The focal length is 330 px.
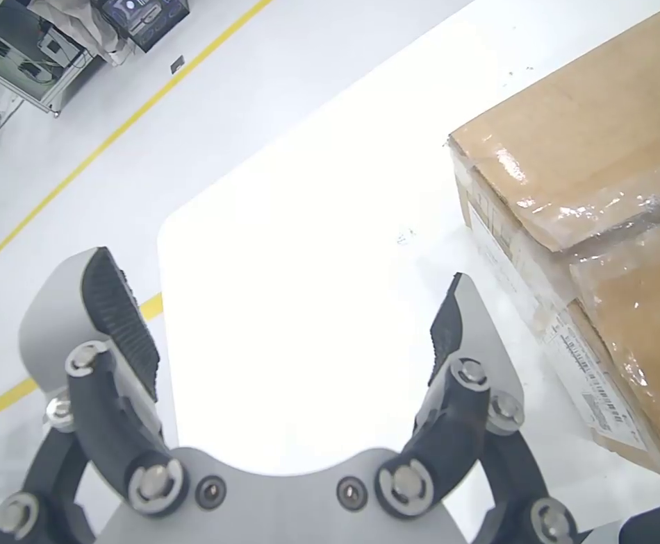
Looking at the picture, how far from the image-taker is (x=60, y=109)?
8.322 ft

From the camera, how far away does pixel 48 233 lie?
6.536 ft

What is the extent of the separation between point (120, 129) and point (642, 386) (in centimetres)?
256.9

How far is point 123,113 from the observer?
2018mm

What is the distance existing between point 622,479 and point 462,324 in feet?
1.045

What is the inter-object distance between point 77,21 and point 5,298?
6.662 feet

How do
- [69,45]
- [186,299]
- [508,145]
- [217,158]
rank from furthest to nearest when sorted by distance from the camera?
[69,45] > [217,158] > [186,299] > [508,145]

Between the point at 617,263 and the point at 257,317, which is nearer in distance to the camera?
the point at 617,263

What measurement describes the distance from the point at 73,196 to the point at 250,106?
1.475 m

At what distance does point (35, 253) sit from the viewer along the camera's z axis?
2004mm

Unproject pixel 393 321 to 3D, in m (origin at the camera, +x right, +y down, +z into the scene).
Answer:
(0.072, 0.057, 0.397)

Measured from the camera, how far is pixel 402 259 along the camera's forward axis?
0.413 m

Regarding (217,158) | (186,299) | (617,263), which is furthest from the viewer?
(217,158)

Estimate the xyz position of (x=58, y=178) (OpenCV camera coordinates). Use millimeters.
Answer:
(-2029, -698, 2164)

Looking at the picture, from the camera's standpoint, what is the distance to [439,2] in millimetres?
1248

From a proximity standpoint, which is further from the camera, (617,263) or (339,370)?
(339,370)

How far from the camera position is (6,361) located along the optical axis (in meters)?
1.780

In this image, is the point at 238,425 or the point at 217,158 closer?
the point at 238,425

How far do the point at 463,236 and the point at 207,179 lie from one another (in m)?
1.369

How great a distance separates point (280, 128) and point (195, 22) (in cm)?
134.5

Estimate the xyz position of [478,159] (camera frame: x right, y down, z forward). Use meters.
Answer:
(0.102, -0.077, 0.237)

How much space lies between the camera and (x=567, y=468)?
0.995 ft

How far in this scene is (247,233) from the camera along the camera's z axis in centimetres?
51.9
